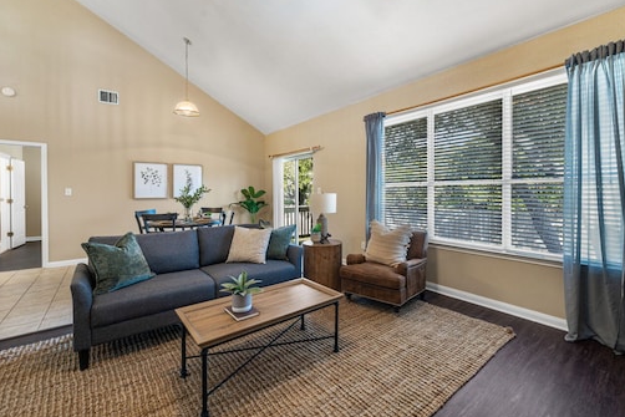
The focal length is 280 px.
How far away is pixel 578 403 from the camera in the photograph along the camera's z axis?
1.61 metres

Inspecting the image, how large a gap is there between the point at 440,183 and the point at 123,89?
231 inches

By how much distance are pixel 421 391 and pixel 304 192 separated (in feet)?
16.1

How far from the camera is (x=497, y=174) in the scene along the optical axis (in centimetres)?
279

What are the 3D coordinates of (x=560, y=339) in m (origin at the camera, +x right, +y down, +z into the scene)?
(2.16, 1.12, 2.26)

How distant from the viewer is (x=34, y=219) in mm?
7624

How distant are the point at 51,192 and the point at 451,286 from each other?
20.8 feet

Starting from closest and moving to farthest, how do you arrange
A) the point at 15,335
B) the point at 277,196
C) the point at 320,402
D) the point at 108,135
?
the point at 320,402, the point at 15,335, the point at 108,135, the point at 277,196

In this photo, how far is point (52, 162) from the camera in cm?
502

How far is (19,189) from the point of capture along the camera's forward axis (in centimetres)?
692

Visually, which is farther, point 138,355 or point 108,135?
point 108,135

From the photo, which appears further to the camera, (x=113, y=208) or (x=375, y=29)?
(x=113, y=208)

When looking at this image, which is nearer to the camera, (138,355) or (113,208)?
(138,355)

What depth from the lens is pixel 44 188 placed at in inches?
197

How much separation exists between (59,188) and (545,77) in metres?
7.07

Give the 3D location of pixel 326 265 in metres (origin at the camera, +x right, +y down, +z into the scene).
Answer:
(0.21, 0.69, 3.46)

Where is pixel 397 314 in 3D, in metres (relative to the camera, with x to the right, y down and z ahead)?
(0.91, 1.08, 2.86)

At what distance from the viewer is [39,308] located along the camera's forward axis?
11.1 ft

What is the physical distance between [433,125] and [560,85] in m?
1.30

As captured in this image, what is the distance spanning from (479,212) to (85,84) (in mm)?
6634

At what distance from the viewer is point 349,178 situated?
14.8ft

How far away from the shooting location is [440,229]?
3.38 metres

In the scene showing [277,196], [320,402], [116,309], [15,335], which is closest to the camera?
[320,402]
